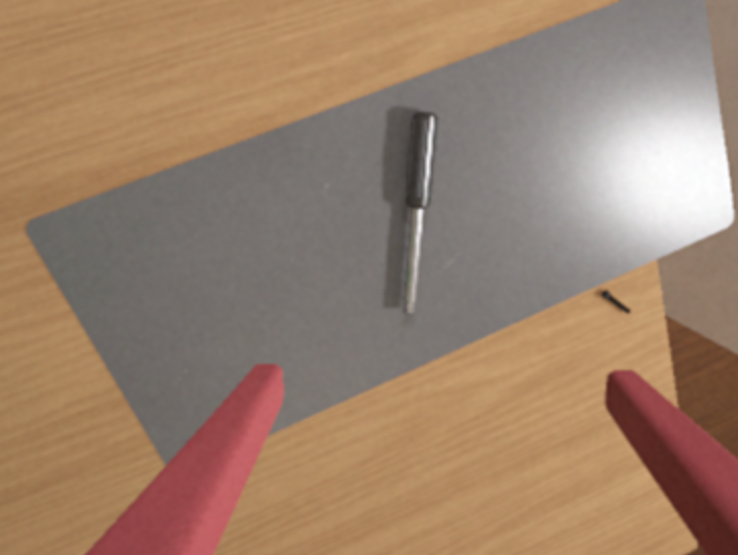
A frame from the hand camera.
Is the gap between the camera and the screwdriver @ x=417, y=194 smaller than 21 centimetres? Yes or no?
No

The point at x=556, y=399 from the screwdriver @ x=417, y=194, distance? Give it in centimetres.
I get 25 centimetres.

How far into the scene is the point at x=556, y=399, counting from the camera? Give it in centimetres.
Looks like 54 centimetres.

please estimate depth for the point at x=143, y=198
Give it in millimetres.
Looks like 412 millimetres.

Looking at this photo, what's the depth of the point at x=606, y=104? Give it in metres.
0.46 metres or so.

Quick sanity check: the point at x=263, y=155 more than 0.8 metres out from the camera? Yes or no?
No

